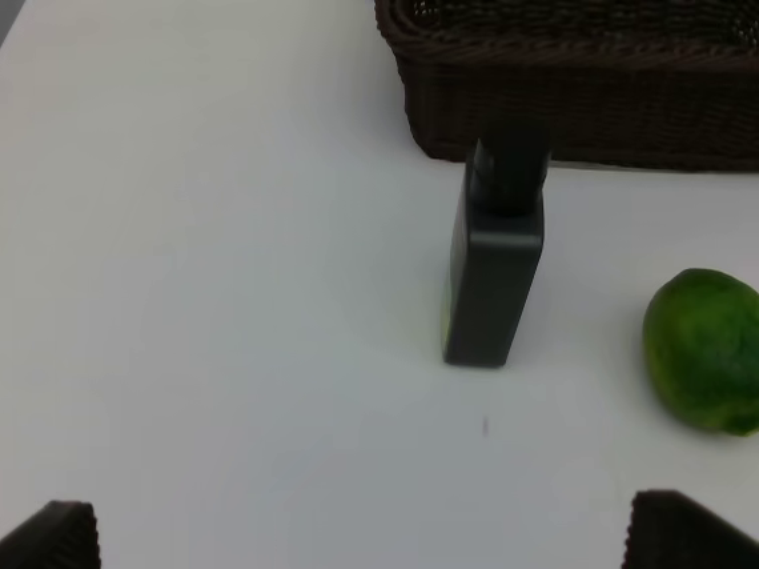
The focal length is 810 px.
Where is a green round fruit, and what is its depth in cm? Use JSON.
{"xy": [705, 349], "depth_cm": 38.1}
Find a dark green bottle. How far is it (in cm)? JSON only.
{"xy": [493, 273], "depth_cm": 36.1}
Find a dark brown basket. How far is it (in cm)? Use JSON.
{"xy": [599, 93], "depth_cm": 46.2}
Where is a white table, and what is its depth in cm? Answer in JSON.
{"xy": [175, 267], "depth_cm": 46.7}
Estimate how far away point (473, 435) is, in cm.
41.1
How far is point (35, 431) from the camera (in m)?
0.405
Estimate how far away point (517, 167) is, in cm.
33.7
